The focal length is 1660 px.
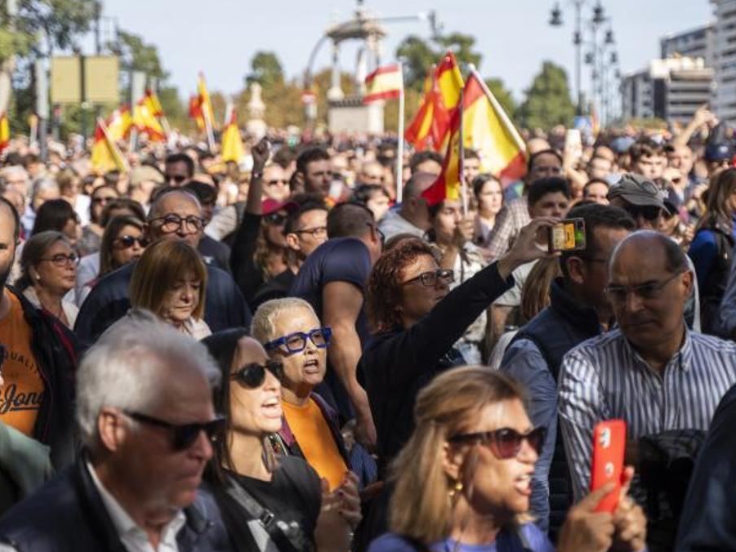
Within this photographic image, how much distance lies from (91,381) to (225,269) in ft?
20.3

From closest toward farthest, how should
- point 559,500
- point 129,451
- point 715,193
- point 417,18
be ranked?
point 129,451
point 559,500
point 715,193
point 417,18

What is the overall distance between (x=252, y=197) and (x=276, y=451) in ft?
18.0

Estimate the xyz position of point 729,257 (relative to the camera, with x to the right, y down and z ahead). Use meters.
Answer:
(1.97, -0.10, 9.01)

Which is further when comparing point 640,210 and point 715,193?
point 715,193

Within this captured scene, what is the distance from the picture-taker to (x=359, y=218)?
8.23 m

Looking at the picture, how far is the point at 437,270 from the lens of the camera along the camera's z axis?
5669mm

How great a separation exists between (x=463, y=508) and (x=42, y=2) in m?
46.4

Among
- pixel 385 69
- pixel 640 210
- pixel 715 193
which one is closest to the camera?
pixel 640 210

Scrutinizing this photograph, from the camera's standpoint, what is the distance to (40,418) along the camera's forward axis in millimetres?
5557

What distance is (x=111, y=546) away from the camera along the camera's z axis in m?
3.24

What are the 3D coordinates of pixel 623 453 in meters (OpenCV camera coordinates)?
(0.55, 0.38, 3.57)

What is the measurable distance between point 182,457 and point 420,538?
53cm

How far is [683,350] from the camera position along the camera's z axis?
4531 millimetres

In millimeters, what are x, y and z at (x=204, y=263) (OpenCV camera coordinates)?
(-669, -52, 6802)

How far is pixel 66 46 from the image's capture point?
49476mm

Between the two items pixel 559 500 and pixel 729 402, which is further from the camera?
pixel 559 500

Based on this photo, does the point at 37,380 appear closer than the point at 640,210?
Yes

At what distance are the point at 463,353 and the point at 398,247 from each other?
2.45m

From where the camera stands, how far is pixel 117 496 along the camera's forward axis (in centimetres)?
331

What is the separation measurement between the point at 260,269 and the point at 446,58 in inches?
160

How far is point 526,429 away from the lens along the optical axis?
11.6 feet

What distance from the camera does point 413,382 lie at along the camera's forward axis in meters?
5.26
